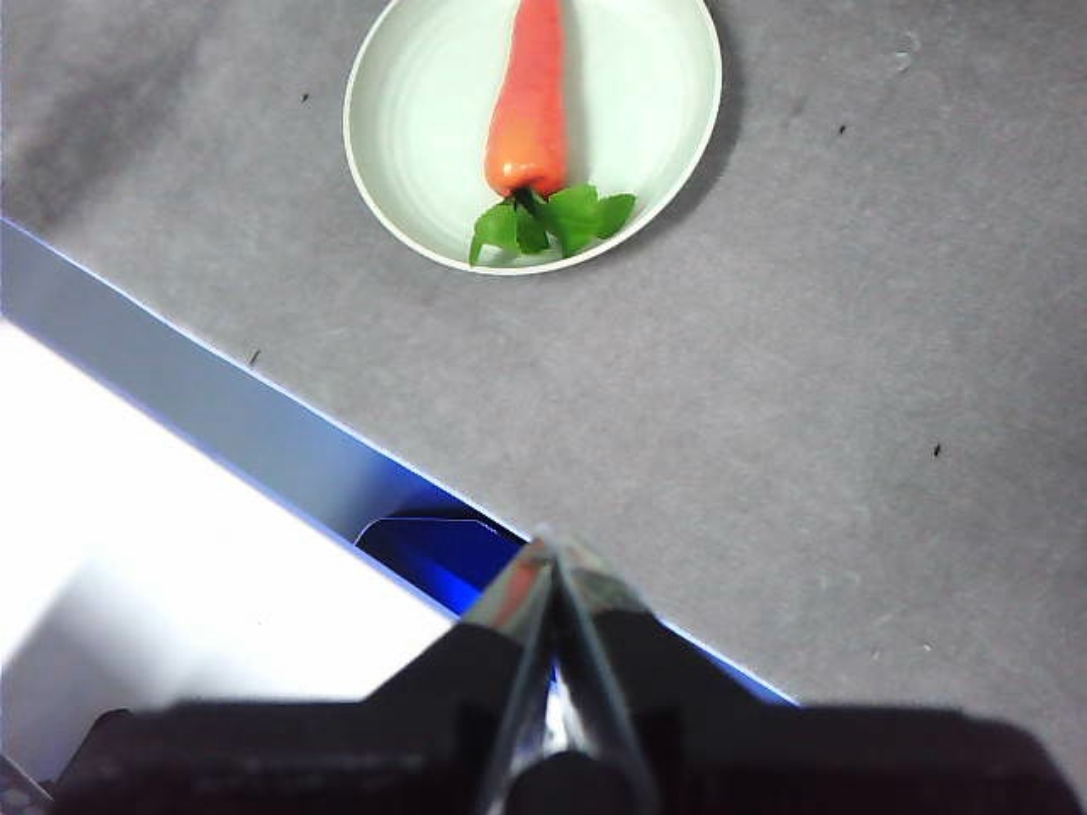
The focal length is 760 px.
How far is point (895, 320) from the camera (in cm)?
36.1
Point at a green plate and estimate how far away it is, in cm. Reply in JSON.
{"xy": [423, 121], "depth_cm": 43.3}
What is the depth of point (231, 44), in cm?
46.9
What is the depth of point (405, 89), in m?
0.439
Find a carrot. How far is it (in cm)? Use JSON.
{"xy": [529, 104], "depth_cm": 38.0}
